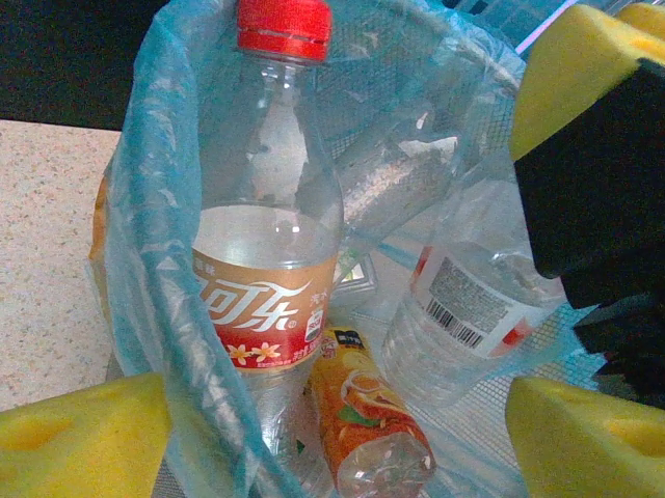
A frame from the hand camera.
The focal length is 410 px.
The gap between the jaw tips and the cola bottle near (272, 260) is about 6 centimeters.
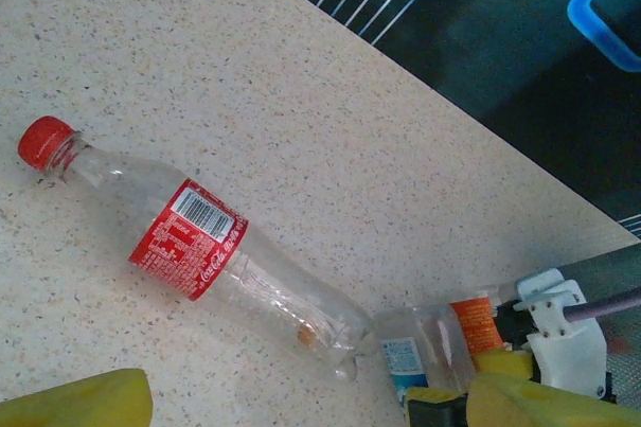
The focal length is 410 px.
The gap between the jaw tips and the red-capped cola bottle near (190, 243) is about 15 centimeters.
